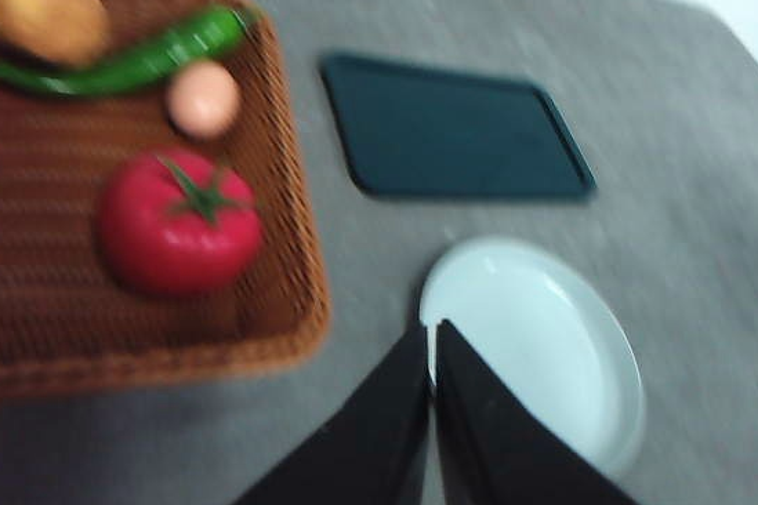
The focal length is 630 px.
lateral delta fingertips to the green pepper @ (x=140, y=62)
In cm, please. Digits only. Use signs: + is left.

+19.2

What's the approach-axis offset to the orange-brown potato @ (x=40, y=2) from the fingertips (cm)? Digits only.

25.3

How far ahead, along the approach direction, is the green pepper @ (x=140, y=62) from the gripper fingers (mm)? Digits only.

309

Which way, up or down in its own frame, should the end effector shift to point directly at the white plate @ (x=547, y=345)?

down

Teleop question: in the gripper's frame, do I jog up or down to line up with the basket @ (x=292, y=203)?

down

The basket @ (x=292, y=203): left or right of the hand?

left

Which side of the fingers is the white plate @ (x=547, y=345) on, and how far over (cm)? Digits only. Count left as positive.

-8.6

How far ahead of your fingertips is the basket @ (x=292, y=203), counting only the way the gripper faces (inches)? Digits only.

9.4

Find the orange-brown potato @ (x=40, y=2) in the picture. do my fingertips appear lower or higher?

lower

